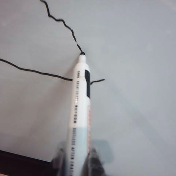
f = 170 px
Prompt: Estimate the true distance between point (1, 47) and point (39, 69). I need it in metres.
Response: About 0.05 metres.

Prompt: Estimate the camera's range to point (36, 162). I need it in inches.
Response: Maybe 11 inches.

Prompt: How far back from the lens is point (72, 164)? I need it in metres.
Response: Roughly 0.08 metres from the viewpoint.

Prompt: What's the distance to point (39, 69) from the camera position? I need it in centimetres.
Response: Somewhere near 19 centimetres.

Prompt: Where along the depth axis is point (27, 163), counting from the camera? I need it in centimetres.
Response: Maybe 29 centimetres.

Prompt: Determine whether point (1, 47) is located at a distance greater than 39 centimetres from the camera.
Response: no

